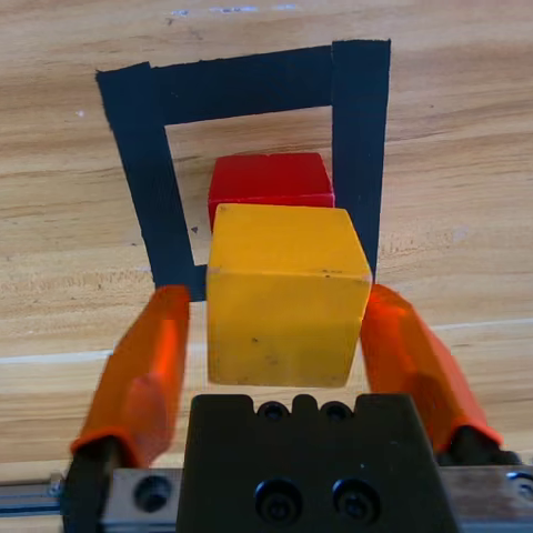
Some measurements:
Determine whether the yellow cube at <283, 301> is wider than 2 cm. yes
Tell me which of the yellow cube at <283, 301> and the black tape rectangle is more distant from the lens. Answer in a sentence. That's the black tape rectangle.
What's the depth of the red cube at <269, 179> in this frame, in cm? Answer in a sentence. It's 14.8 cm away.
